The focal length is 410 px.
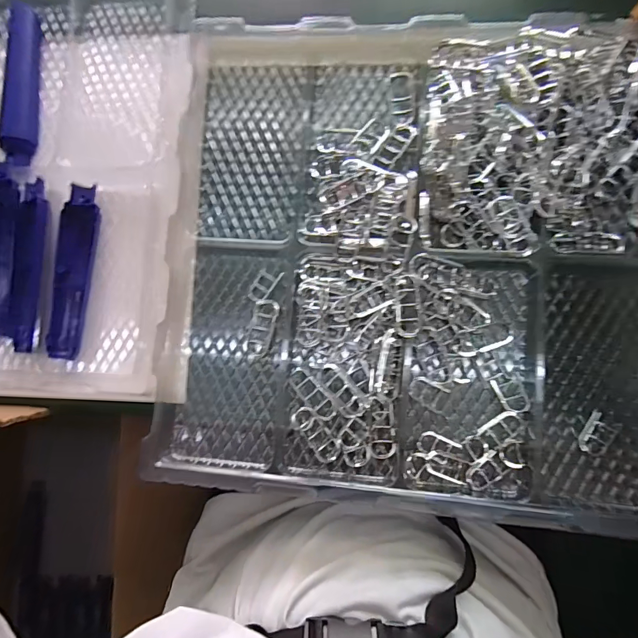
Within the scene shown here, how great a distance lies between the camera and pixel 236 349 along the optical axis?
0.380m

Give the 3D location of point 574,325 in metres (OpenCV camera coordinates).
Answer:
(0.217, 0.007, 0.370)

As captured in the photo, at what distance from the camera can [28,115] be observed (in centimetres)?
43.0

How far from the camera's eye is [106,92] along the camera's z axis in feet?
1.404

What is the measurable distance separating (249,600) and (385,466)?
0.548 feet

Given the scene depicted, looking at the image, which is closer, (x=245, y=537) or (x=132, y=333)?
(x=132, y=333)

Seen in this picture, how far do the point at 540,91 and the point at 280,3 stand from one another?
29.70 inches

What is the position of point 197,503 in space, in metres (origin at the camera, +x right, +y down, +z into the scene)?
(-0.152, 0.230, 0.494)

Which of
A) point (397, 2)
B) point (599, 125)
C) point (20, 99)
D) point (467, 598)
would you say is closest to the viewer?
point (467, 598)

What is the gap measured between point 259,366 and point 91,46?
1.263 ft

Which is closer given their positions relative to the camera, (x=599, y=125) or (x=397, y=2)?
(x=599, y=125)

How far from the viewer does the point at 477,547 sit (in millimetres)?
413

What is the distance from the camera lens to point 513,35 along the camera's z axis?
386 millimetres

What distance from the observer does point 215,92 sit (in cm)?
42.4

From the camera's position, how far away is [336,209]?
379mm

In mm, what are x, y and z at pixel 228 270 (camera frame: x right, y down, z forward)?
(-87, -45, 394)

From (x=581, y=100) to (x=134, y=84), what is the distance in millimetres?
419

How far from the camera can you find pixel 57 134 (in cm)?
42.4

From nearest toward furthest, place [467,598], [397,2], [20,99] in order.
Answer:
[467,598] → [20,99] → [397,2]

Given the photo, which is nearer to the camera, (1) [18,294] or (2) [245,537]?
(1) [18,294]

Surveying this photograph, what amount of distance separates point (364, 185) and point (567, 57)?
19.4 cm

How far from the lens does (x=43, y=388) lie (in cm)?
38.3

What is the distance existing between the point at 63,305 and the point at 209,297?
0.142 metres
